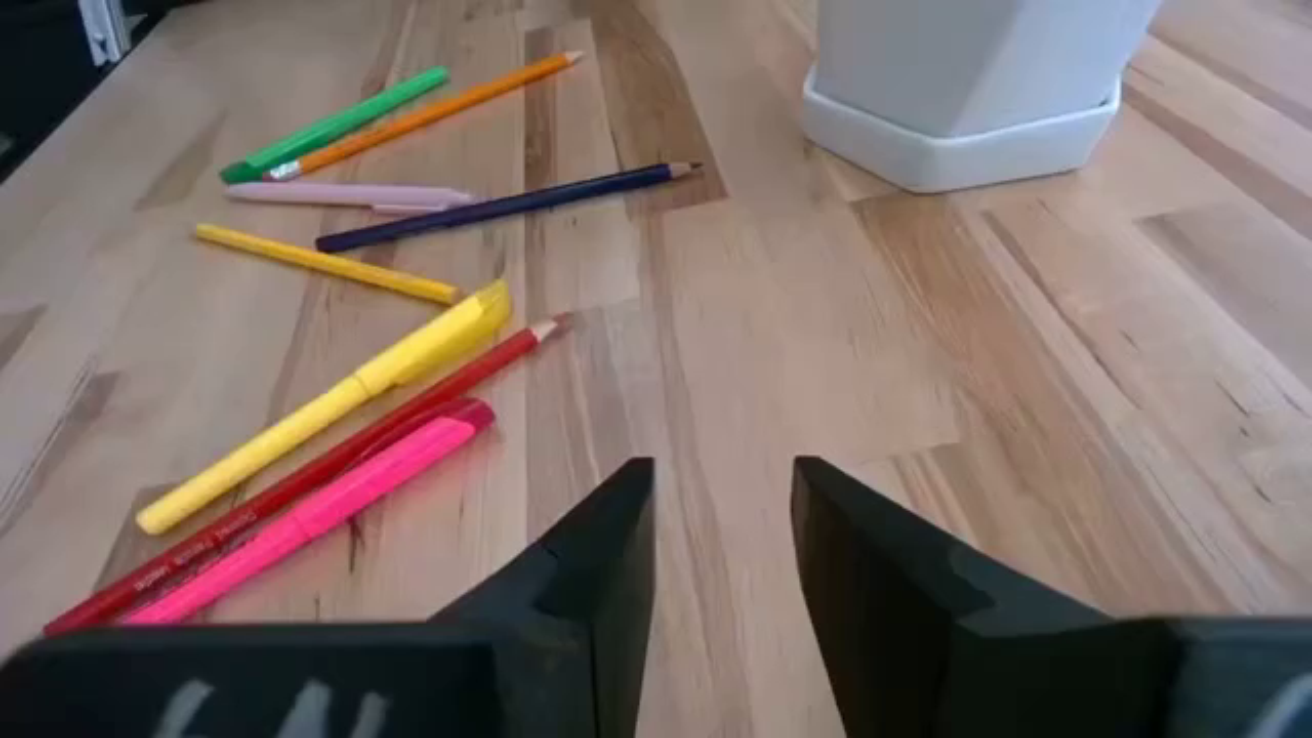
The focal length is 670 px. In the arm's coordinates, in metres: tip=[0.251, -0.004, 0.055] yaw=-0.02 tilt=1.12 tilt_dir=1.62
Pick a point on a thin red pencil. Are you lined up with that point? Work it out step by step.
Thin red pencil: at (107, 603)
Spot straight below the gripper: (754, 646)
Error right in the image ≈ -0.179 m
Error up in the image ≈ 0.017 m
Image right, in the arm's axes = (cos(yaw), sin(yaw)) = (cos(-0.02), sin(-0.02)) = (1.000, -0.020)
Image up, in the arm's axes = (-sin(yaw), cos(yaw)) = (0.020, 1.000)
Move = error right · image right + error up · image up = -0.179 · (1.000, -0.020) + 0.017 · (0.020, 1.000) = (-0.179, 0.021) m
New position = tip + move = (0.251, -0.004) + (-0.179, 0.021) = (0.072, 0.017) m
Distance to move = √((-0.179)² + 0.021²) = 0.180 m
Lined up (within 0.02 m)? 0.180 ≥ 0.02, so no
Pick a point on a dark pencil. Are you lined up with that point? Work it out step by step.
Dark pencil: at (640, 177)
Spot straight below the gripper: (754, 646)
Error right in the image ≈ -0.031 m
Error up in the image ≈ 0.199 m
Image right, in the arm's axes = (cos(yaw), sin(yaw)) = (cos(-0.02), sin(-0.02)) = (1.000, -0.020)
Image up, in the arm's axes = (-sin(yaw), cos(yaw)) = (0.020, 1.000)
Move = error right · image right + error up · image up = -0.031 · (1.000, -0.020) + 0.199 · (0.020, 1.000) = (-0.027, 0.200) m
New position = tip + move = (0.251, -0.004) + (-0.027, 0.200) = (0.224, 0.196) m
Distance to move = √((-0.027)² + 0.200²) = 0.202 m
Lined up (within 0.02 m)? 0.202 ≥ 0.02, so no
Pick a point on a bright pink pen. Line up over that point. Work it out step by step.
Bright pink pen: at (406, 458)
Spot straight below the gripper: (754, 646)
Error right in the image ≈ -0.098 m
Error up in the image ≈ 0.056 m
Image right, in the arm's axes = (cos(yaw), sin(yaw)) = (cos(-0.02), sin(-0.02)) = (1.000, -0.020)
Image up, in the arm's axes = (-sin(yaw), cos(yaw)) = (0.020, 1.000)
Move = error right · image right + error up · image up = -0.098 · (1.000, -0.020) + 0.056 · (0.020, 1.000) = (-0.097, 0.058) m
New position = tip + move = (0.251, -0.004) + (-0.097, 0.058) = (0.154, 0.054) m
Distance to move = √((-0.097)² + 0.058²) = 0.113 m
Lined up before moving (within 0.02 m)? 0.113 ≥ 0.02, so no
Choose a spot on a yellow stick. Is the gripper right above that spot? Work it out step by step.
Yellow stick: at (402, 283)
Spot straight below the gripper: (754, 646)
Error right in the image ≈ -0.126 m
Error up in the image ≈ 0.145 m
Image right, in the arm's axes = (cos(yaw), sin(yaw)) = (cos(-0.02), sin(-0.02)) = (1.000, -0.020)
Image up, in the arm's axes = (-sin(yaw), cos(yaw)) = (0.020, 1.000)
Move = error right · image right + error up · image up = -0.126 · (1.000, -0.020) + 0.145 · (0.020, 1.000) = (-0.123, 0.148) m
New position = tip + move = (0.251, -0.004) + (-0.123, 0.148) = (0.128, 0.144) m
Distance to move = √((-0.123)² + 0.148²) = 0.192 m
Lined up (within 0.02 m)? 0.192 ≥ 0.02, so no
